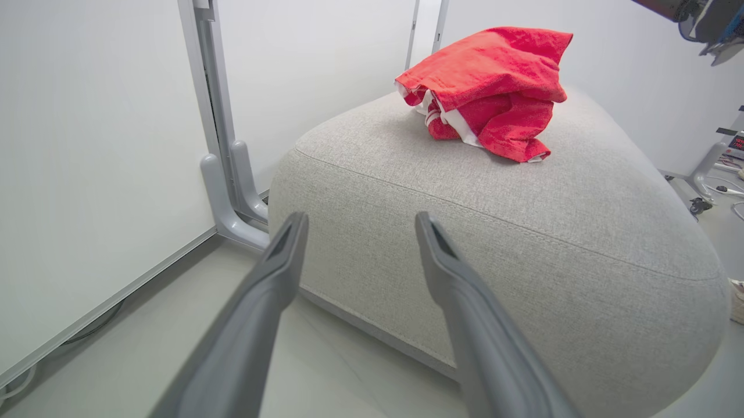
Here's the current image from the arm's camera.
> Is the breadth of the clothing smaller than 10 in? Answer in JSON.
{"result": true}
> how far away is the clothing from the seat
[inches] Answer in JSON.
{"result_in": 6.5}
